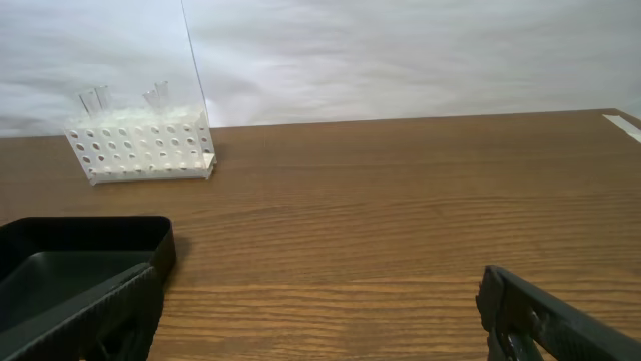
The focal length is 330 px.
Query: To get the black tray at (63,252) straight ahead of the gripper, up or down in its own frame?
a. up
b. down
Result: b
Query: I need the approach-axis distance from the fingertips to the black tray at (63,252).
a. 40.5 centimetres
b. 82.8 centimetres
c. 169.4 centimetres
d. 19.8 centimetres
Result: d
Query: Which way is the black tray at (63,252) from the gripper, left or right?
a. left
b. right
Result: a
